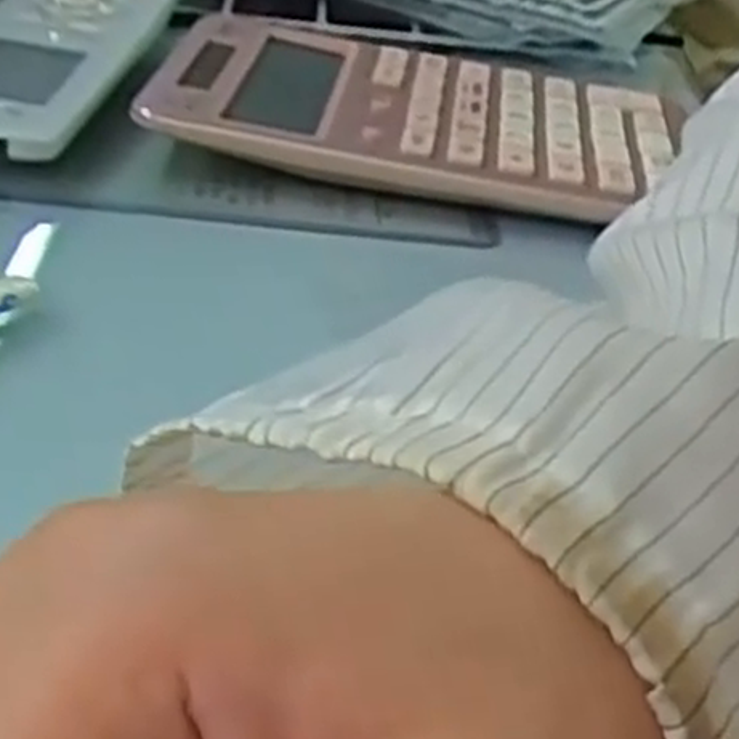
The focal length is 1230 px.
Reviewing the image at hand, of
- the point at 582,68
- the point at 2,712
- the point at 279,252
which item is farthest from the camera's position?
the point at 582,68

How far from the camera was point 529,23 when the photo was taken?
0.496m

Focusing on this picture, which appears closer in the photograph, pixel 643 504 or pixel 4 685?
pixel 4 685

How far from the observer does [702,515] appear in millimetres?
141

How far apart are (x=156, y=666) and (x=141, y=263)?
0.263 metres

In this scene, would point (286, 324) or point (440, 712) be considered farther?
point (286, 324)

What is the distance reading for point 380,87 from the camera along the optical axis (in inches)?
16.37

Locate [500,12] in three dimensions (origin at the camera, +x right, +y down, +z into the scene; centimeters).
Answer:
(5.2, -14.2, 50.5)

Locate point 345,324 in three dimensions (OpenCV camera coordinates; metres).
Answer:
(-0.008, -0.014, 0.397)

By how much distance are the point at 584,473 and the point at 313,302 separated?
252mm

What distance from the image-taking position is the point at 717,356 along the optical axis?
0.500 feet

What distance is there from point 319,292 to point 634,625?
0.263 m

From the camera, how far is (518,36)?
0.497 metres

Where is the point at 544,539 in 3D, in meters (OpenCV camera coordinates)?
(0.019, 0.018, 0.134)

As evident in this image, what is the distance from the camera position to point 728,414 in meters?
0.148

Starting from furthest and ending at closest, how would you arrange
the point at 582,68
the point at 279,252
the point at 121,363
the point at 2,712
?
the point at 582,68
the point at 121,363
the point at 279,252
the point at 2,712

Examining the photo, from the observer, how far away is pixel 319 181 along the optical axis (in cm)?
37.9

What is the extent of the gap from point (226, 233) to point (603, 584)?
0.244 meters

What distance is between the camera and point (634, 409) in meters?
0.148

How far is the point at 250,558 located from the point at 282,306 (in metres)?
0.267

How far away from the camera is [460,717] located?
0.123 metres

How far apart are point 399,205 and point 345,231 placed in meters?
0.025

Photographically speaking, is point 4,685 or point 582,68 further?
point 582,68
